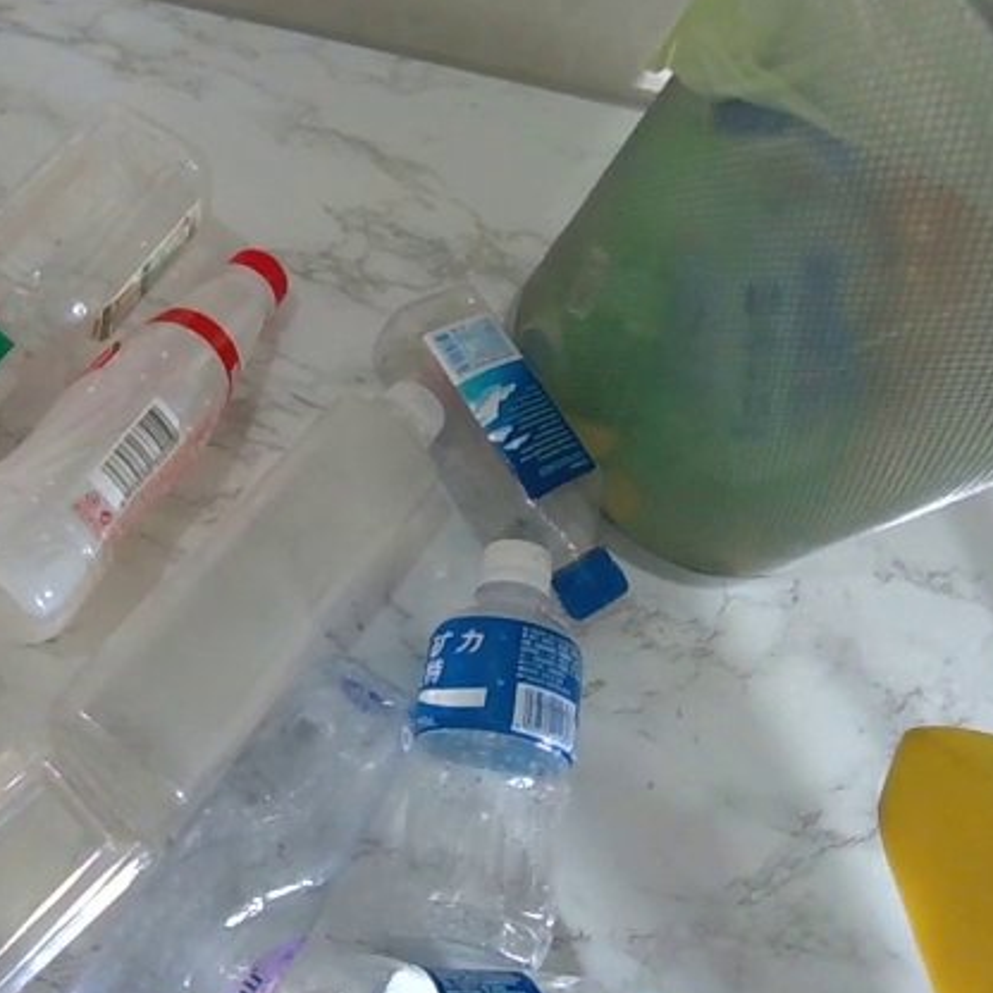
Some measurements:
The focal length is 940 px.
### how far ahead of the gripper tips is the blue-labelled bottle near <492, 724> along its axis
185 mm

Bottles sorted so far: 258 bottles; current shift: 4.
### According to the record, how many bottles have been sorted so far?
258 bottles

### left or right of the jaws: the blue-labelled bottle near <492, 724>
Right

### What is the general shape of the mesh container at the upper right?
The mesh container is rounded and roughly cylindrical.

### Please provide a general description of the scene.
Several clear plastic bottles, some with labels and coloured caps, lie on a pale surface with a marbled pattern. A mesh container holding colourful items stands at the upper right. Part of a yellow object is visible at the right edge.

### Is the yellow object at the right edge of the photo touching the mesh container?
No, there is a clear gap between the yellow object and the mesh container.

